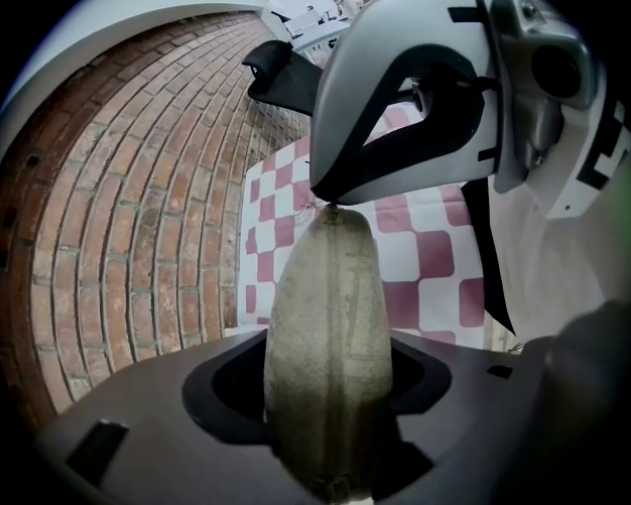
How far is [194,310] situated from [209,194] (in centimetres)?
34.1

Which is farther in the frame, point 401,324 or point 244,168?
point 244,168

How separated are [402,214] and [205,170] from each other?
563 mm

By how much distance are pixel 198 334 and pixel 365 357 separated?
1.452ft

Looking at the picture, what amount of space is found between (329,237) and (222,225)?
1.489ft

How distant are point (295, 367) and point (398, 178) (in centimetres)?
10.1

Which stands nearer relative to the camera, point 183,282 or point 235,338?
point 235,338

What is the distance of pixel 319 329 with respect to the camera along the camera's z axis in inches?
2.73

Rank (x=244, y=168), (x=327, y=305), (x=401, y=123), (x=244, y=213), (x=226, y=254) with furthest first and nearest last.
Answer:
(x=244, y=168) → (x=244, y=213) → (x=226, y=254) → (x=401, y=123) → (x=327, y=305)

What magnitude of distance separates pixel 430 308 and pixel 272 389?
0.283 m

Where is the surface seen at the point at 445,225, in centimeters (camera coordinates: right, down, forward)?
(23.9, -5.1, 22.9)

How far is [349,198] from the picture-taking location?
7.4 cm

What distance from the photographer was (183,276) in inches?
12.28

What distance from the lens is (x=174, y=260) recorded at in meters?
0.297

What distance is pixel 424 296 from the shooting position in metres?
0.232

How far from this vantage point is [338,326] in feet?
0.226

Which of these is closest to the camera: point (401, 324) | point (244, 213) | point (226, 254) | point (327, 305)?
point (327, 305)

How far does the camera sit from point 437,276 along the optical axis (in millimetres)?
226

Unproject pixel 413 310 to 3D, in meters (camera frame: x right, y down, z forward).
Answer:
(0.178, 0.106, 0.237)

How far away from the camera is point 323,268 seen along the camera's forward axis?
9.3 cm

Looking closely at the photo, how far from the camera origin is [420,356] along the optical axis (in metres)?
0.060

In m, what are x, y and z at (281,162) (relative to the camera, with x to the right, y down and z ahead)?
(-0.108, -0.288, 0.443)
